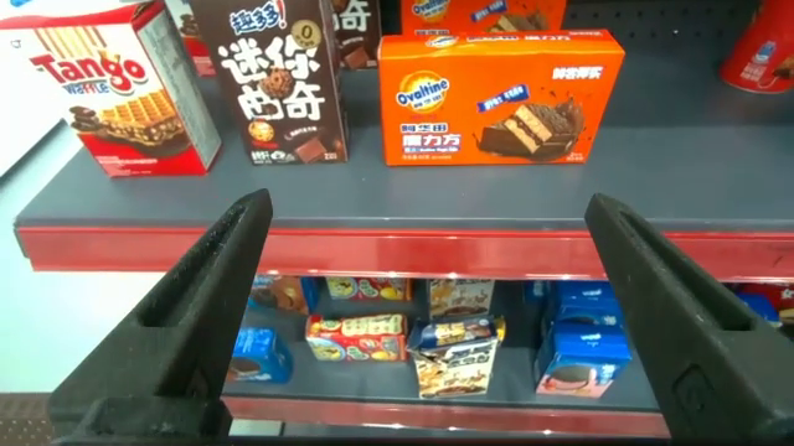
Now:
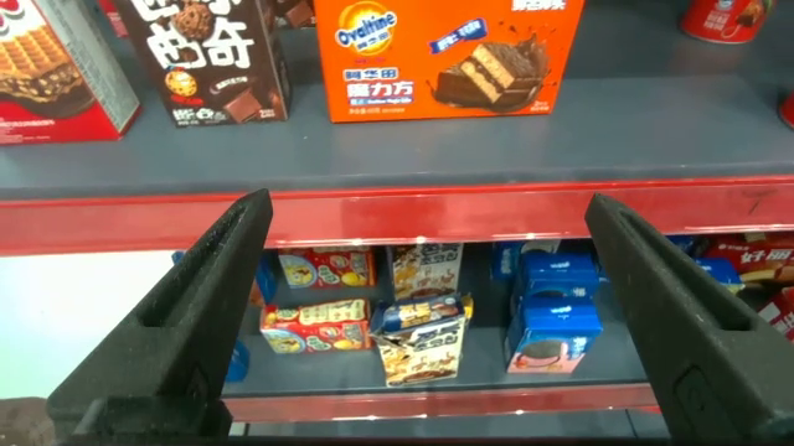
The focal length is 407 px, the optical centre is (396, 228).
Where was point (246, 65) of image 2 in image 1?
[317, 117]
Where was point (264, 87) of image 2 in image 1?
[330, 135]
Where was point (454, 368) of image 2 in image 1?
[484, 385]
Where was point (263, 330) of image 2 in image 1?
[308, 338]
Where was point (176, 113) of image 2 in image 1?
[254, 154]
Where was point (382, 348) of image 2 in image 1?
[418, 363]
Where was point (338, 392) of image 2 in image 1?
[373, 399]
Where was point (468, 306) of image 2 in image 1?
[500, 329]
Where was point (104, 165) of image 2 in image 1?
[195, 198]
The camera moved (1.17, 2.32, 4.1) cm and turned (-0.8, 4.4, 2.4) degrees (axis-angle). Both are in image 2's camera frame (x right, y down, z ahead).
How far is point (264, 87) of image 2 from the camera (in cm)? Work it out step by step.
In image 1: (330, 135)
Lens distortion: small
With the camera's turn undone = (330, 135) rotated by (0.8, -4.4, -2.4) degrees = (293, 131)
Parallax in y = 131 - 87 = 44 px
Pixels from centre = 131 - 228 = -97 px
Depth = (focal length × move down - pixels from centre × move ahead) / parallax = (407 × 2.32 - (-97) × 4.1) / 44 = (944.24 - (-397.7)) / 44 = 1341.94 / 44 = 30.5 cm
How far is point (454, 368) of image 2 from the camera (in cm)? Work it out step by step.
In image 1: (484, 385)
Lens distortion: small
With the camera's turn undone = (484, 385) rotated by (0.8, -4.4, -2.4) degrees = (458, 373)
Parallax in y = 373 - 368 = 5 px, too small to triangulate
Depth by eye ≈ 57.8 cm
